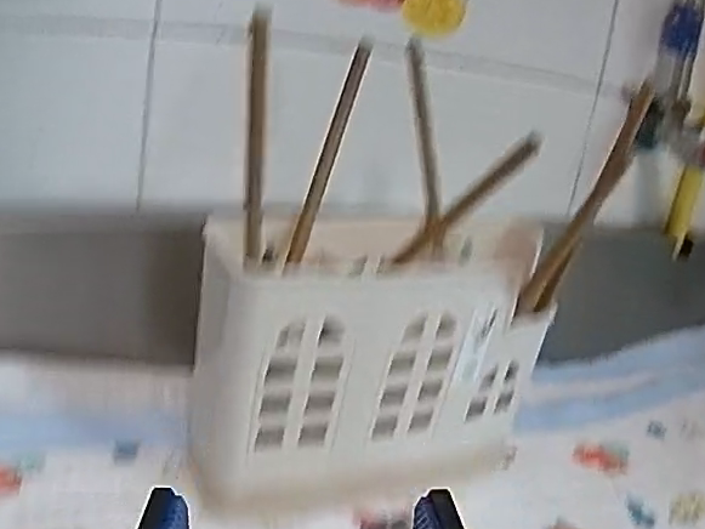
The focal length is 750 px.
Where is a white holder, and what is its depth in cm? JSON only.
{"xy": [348, 375], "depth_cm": 35.4}
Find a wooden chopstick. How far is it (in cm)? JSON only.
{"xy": [307, 211], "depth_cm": 36.9}
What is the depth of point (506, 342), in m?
0.391
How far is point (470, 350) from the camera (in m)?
0.377
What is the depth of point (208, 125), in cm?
43.8
